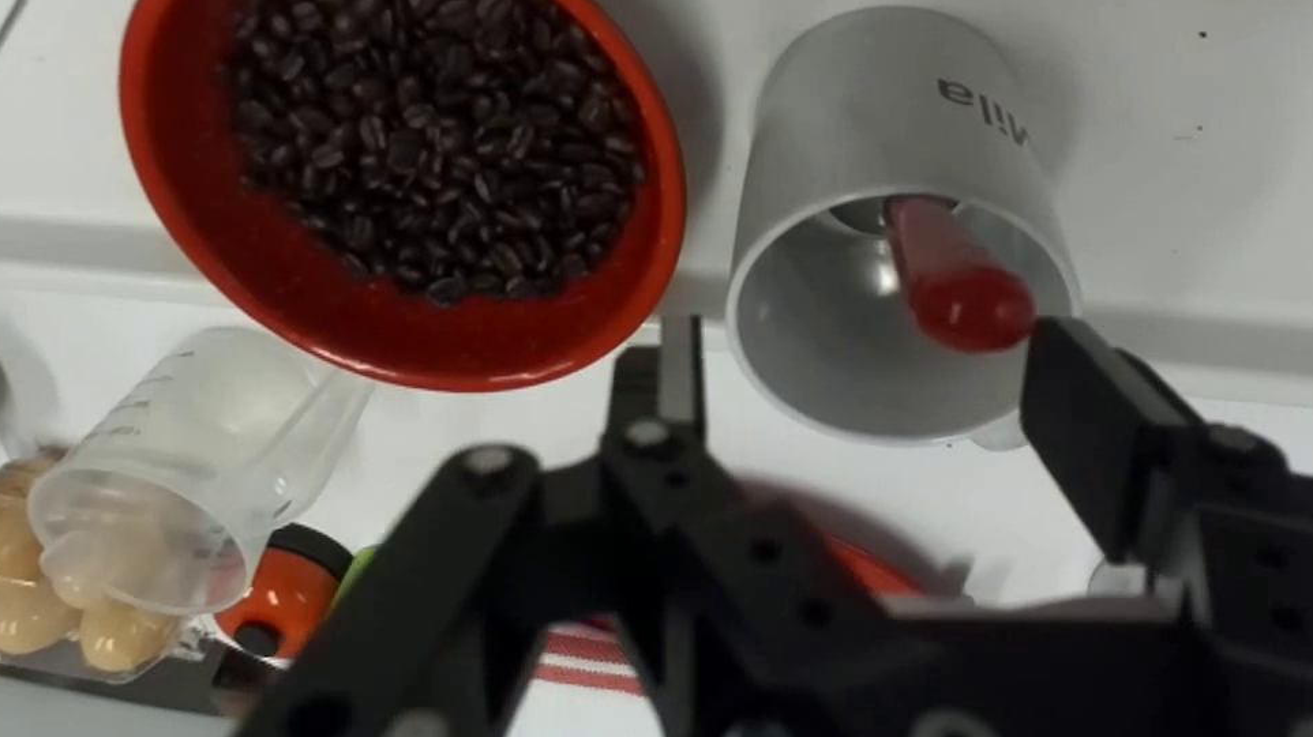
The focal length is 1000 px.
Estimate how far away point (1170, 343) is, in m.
0.33
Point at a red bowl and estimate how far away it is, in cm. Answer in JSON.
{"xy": [481, 346], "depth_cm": 33.3}
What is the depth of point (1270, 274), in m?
0.32
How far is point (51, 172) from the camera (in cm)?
37.3
